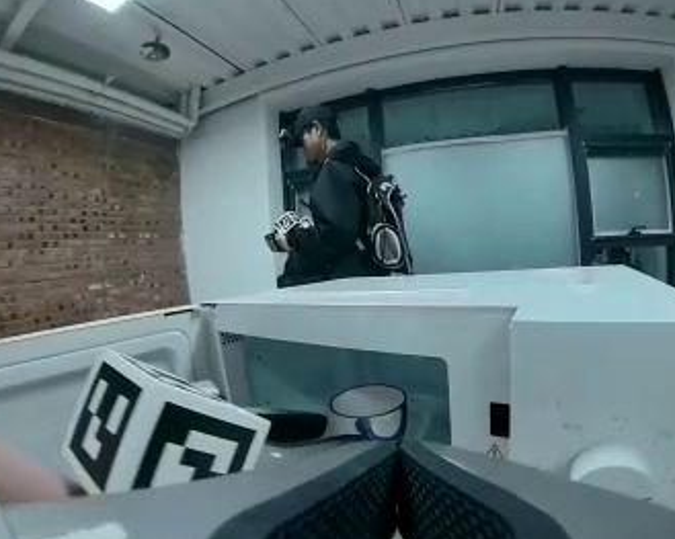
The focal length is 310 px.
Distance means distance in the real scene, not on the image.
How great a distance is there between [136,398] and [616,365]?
7.70 inches

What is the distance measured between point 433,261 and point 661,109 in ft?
7.906

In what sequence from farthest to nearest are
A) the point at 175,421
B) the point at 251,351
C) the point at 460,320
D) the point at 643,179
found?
the point at 643,179
the point at 251,351
the point at 460,320
the point at 175,421

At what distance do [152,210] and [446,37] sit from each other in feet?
9.595

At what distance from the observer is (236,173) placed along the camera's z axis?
9.359ft

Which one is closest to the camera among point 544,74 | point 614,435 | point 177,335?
point 614,435

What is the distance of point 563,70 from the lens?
1905 mm

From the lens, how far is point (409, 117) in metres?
2.520

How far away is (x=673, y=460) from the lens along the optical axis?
6.3 cm

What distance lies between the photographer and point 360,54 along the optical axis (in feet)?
7.351

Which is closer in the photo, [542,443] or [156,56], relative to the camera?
[542,443]

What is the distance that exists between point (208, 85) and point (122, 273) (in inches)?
74.16

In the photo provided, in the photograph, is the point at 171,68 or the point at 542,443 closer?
the point at 542,443

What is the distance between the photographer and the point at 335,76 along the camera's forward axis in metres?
2.408

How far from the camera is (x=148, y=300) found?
9.156 feet

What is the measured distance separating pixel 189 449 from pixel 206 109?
342.2cm

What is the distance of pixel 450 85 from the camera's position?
2.324 m

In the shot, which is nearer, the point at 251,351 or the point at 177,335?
the point at 177,335

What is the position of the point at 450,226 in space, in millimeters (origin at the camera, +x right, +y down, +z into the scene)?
(908, -365, 2410)

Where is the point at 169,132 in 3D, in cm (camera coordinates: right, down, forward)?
(-163.3, -130.5, 280.2)

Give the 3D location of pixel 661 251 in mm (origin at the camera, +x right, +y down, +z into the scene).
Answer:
(2597, -214, 1691)

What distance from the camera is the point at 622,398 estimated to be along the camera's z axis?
3.19 inches

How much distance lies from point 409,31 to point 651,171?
2241mm
